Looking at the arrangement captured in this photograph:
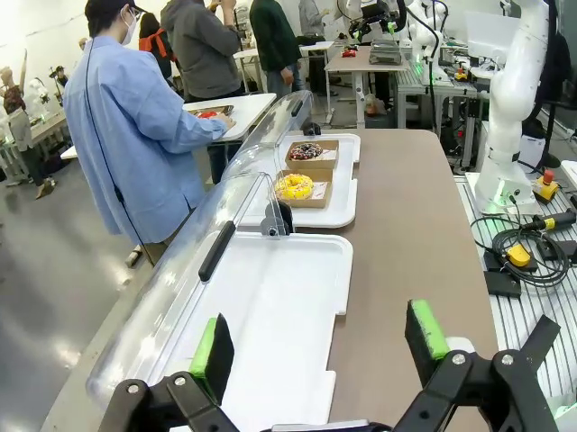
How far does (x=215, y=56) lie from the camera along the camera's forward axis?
1549 mm

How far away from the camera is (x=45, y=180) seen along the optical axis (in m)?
3.266

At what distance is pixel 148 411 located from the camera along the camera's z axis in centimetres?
8.8

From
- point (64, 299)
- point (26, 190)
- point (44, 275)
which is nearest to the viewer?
point (64, 299)

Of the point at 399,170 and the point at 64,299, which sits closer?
the point at 399,170

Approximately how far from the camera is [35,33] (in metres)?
3.177

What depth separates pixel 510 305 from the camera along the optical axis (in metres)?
0.604

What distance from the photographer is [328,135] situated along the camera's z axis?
1.002 m

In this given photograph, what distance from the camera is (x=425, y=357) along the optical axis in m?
0.102

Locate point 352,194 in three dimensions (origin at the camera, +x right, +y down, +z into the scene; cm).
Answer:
(14.6, -5.7, 72.1)

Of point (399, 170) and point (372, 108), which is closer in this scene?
point (399, 170)

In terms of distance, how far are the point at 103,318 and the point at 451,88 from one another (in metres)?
2.718

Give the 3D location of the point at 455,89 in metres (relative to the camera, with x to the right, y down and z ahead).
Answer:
(1.160, -0.905, 1.929)

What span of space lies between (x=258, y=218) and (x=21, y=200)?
4.333 metres

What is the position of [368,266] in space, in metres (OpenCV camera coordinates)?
(0.147, 0.085, 0.583)

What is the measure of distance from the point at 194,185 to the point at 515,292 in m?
0.954

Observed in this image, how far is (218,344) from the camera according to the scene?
12.8cm

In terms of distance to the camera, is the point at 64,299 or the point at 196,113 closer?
the point at 196,113

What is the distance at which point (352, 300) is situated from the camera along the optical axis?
529 mm

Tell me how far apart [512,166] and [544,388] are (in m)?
0.642

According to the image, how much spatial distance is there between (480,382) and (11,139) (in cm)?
479.7

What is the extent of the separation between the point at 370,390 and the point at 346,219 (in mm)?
348

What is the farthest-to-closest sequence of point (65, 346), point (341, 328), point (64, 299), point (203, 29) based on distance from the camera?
point (64, 299) → point (65, 346) → point (203, 29) → point (341, 328)
